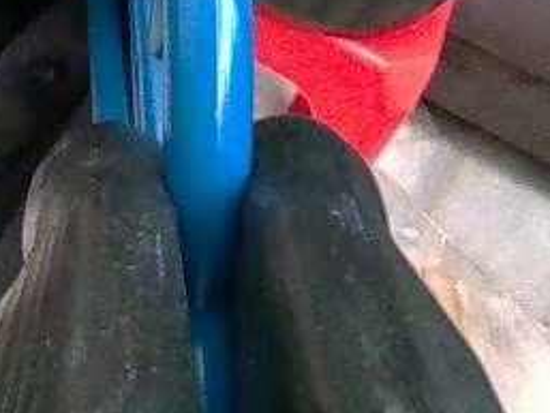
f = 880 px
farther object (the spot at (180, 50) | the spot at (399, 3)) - the spot at (399, 3)
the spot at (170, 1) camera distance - 0.081m
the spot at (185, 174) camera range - 0.080m
